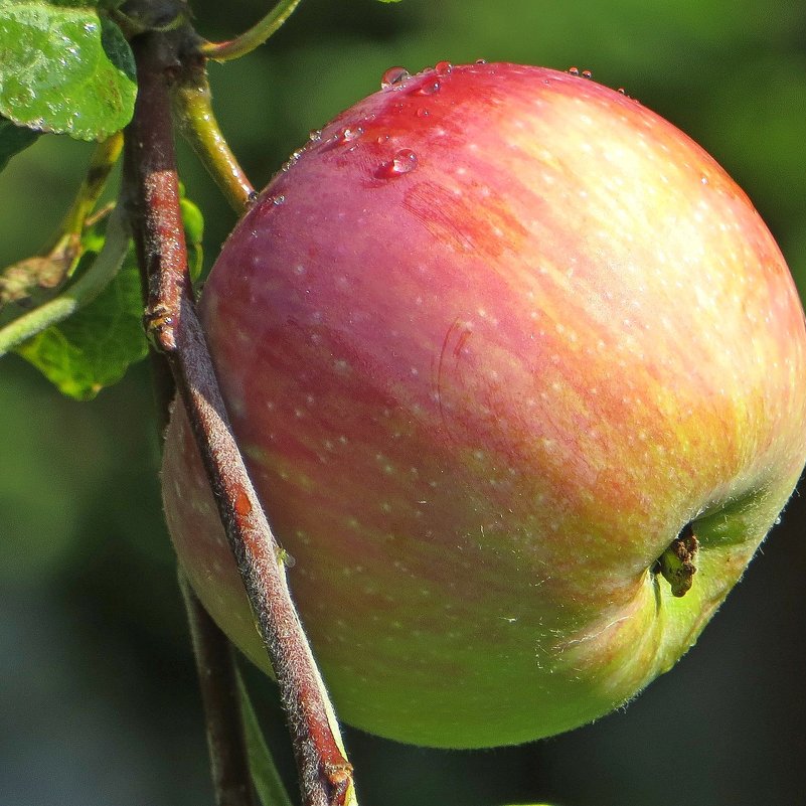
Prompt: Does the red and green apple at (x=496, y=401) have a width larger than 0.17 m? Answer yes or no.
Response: no

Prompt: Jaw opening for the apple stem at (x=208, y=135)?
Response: ~0.004 m

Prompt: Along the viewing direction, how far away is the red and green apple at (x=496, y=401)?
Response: ~0.202 m

